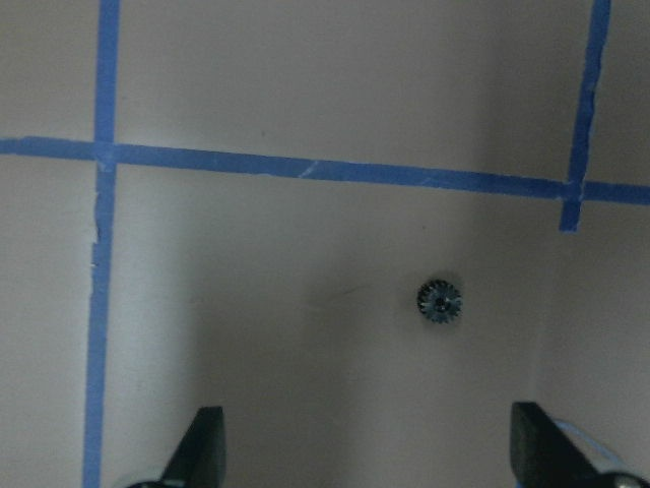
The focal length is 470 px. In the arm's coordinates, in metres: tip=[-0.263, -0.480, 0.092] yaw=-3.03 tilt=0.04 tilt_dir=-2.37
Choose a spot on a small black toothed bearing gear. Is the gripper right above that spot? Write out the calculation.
Small black toothed bearing gear: pixel (439, 297)
Going straight down, the gripper lands at: (346, 337)
Gap right in the picture ≈ 0.049 m
Gap up in the picture ≈ 0.022 m
Picture right, in the arm's axes = (cos(yaw), sin(yaw)) = (cos(-3.03), sin(-3.03)) = (-0.994, -0.111)
Picture up, in the arm's axes = (-sin(yaw), cos(yaw)) = (0.111, -0.994)
Move = gap right × picture right + gap up × picture up = 0.049 × (-0.994, -0.111) + 0.022 × (0.111, -0.994) = (-0.046, -0.027) m
New position = tip + move = (-0.263, -0.480) + (-0.046, -0.027) = (-0.309, -0.507) m
Distance to move = √((-0.046)² + (-0.027)²) = 0.053 m
Lined up (within 0.02 m)? 0.053 ≥ 0.02, so no
